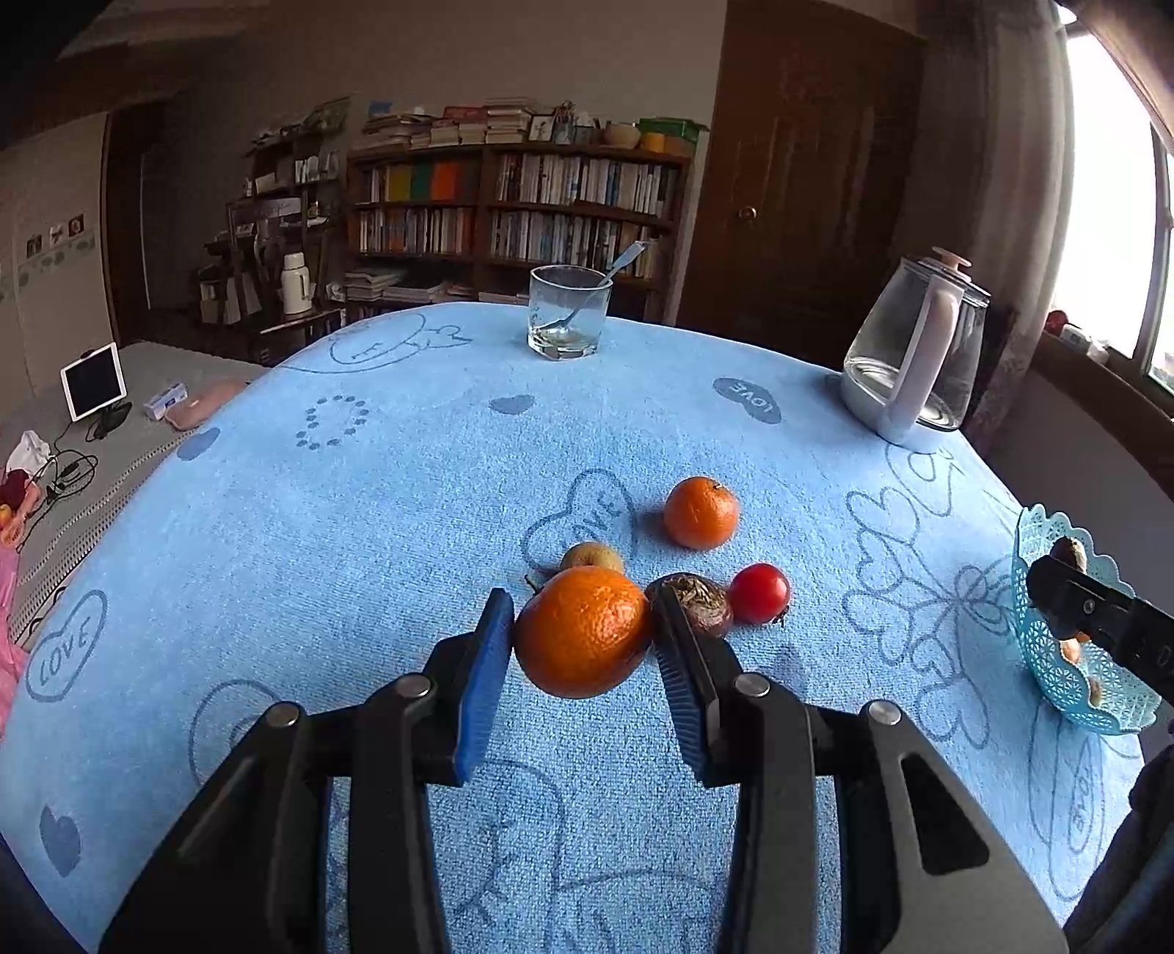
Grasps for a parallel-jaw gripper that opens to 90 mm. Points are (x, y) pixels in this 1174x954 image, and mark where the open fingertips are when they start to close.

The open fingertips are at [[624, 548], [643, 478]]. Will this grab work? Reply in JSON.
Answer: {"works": false, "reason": "misses"}

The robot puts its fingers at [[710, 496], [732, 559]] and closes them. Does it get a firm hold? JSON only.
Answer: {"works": true}

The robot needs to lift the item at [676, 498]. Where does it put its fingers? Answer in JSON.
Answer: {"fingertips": [[665, 478], [708, 581]]}

